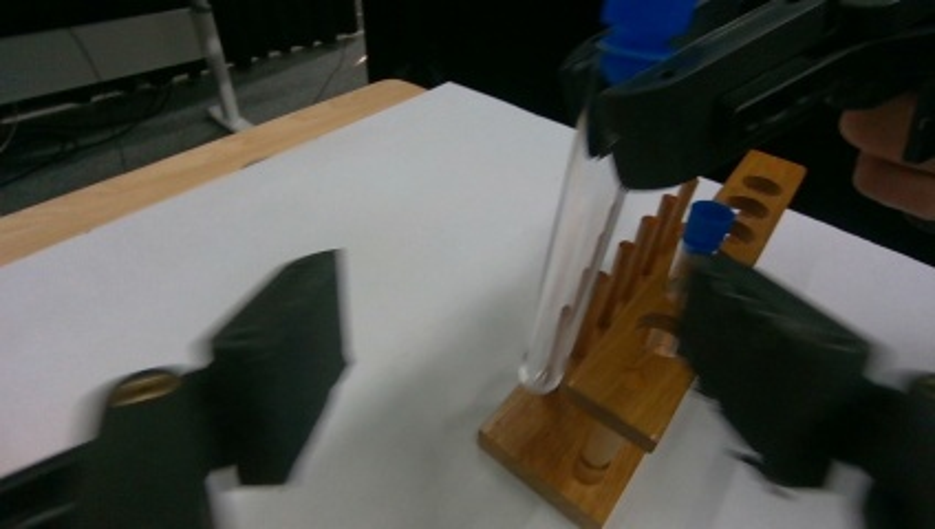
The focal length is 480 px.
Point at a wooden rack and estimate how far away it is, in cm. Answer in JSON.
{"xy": [596, 413], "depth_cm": 16.7}
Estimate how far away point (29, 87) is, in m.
1.291
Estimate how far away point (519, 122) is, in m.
0.514
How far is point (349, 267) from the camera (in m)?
0.330
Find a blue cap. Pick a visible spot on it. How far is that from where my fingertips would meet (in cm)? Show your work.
Where the fingertips would meet: at (508, 297), depth ≈ 11.4 cm
Blue cap: at (708, 223), depth ≈ 17.9 cm
Forward = object depth - fingertip depth = 17.9 - 11.4 = 6.5 cm
Right of the fingertips ≈ 8.1 cm
Down from the fingertips ≈ -2.3 cm
Straight-line distance = √(forward² + right² + down²) = √(6.5² + 8.1² + (-2.3)²) = 10.6 cm
